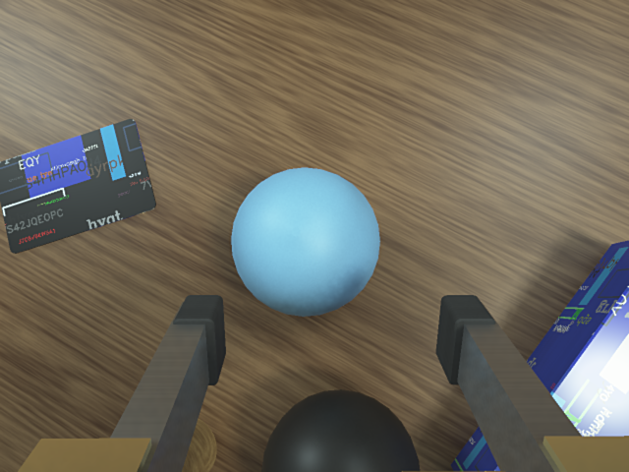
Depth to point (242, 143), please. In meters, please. 0.266 m
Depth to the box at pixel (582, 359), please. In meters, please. 0.192 m
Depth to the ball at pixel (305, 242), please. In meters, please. 0.188 m
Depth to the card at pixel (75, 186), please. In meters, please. 0.271 m
